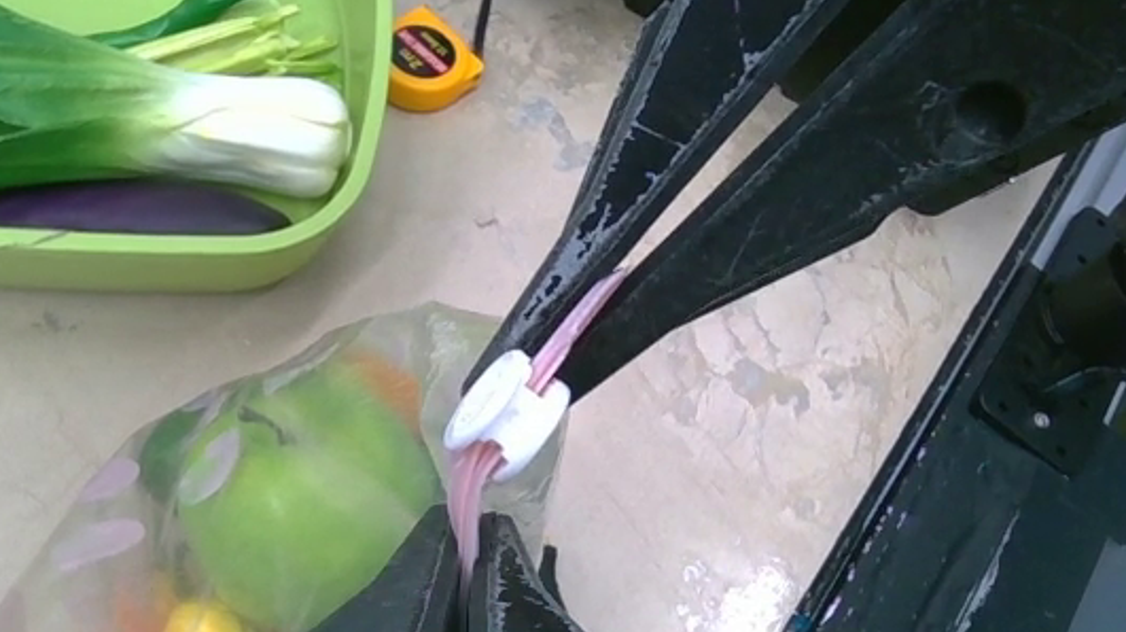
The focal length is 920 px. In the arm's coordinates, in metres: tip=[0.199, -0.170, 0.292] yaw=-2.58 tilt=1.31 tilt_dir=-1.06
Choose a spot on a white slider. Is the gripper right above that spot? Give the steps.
White slider: pixel (503, 414)
Where the gripper would land: (473, 528)
Error right in the picture ~ -0.002 m
Error up in the picture ~ 0.005 m
Picture right, in the arm's axes = (cos(yaw), sin(yaw)) = (cos(-2.58), sin(-2.58)) = (-0.846, -0.533)
Picture up, in the arm's axes = (-sin(yaw), cos(yaw)) = (0.533, -0.846)
Move = error right * picture right + error up * picture up = -0.002 * (-0.846, -0.533) + 0.005 * (0.533, -0.846) = (0.004, -0.003) m
Goal = tip + move = (0.199, -0.170) + (0.004, -0.003) = (0.203, -0.173) m
Length of the move = sqrt(0.004**2 + (-0.003)**2) = 0.005 m
Lined up (within 0.02 m)? 0.005 < 0.02, so yes
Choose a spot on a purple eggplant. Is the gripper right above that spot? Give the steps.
Purple eggplant: pixel (111, 204)
Where the gripper would land: (473, 528)
Error right in the picture ~ -0.140 m
Error up in the picture ~ 0.213 m
Picture right, in the arm's axes = (cos(yaw), sin(yaw)) = (cos(-2.58), sin(-2.58)) = (-0.846, -0.533)
Picture up, in the arm's axes = (-sin(yaw), cos(yaw)) = (0.533, -0.846)
Move = error right * picture right + error up * picture up = -0.140 * (-0.846, -0.533) + 0.213 * (0.533, -0.846) = (0.232, -0.106) m
Goal = tip + move = (0.199, -0.170) + (0.232, -0.106) = (0.431, -0.276) m
Length of the move = sqrt(0.232**2 + (-0.106)**2) = 0.255 m
Lined up (within 0.02 m)? 0.255 >= 0.02, so no
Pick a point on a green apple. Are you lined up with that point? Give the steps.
Green apple: pixel (297, 552)
Where the gripper would land: (473, 528)
Error right in the picture ~ -0.034 m
Error up in the picture ~ 0.031 m (measured parallel to the ground, though from here the point appears below the landing spot)
Picture right, in the arm's axes = (cos(yaw), sin(yaw)) = (cos(-2.58), sin(-2.58)) = (-0.846, -0.533)
Picture up, in the arm's axes = (-sin(yaw), cos(yaw)) = (0.533, -0.846)
Move = error right * picture right + error up * picture up = -0.034 * (-0.846, -0.533) + 0.031 * (0.533, -0.846) = (0.045, -0.008) m
Goal = tip + move = (0.199, -0.170) + (0.045, -0.008) = (0.244, -0.178) m
Length of the move = sqrt(0.045**2 + (-0.008)**2) = 0.046 m
Lined up (within 0.02 m)? 0.046 >= 0.02, so no
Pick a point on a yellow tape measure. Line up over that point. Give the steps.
Yellow tape measure: pixel (435, 64)
Where the gripper would land: (473, 528)
Error right in the picture ~ 0.007 m (measured parallel to the ground, though from here the point appears left of the landing spot)
Error up in the picture ~ 0.356 m
Picture right, in the arm's axes = (cos(yaw), sin(yaw)) = (cos(-2.58), sin(-2.58)) = (-0.846, -0.533)
Picture up, in the arm's axes = (-sin(yaw), cos(yaw)) = (0.533, -0.846)
Move = error right * picture right + error up * picture up = 0.007 * (-0.846, -0.533) + 0.356 * (0.533, -0.846) = (0.184, -0.305) m
Goal = tip + move = (0.199, -0.170) + (0.184, -0.305) = (0.383, -0.475) m
Length of the move = sqrt(0.184**2 + (-0.305)**2) = 0.356 m
Lined up already (within 0.02 m)? 0.356 >= 0.02, so no
